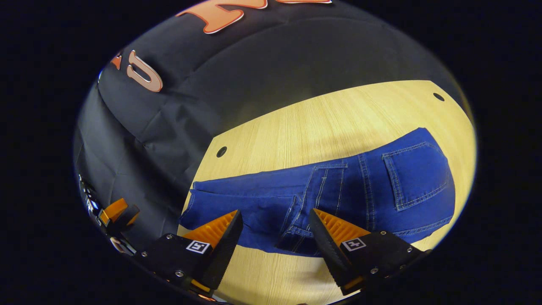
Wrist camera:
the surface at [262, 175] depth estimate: 0.298 metres
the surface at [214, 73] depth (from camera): 0.315 metres
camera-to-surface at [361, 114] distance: 0.272 metres
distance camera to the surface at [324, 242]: 0.085 metres
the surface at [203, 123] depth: 0.508 metres
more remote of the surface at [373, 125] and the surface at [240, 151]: the surface at [240, 151]
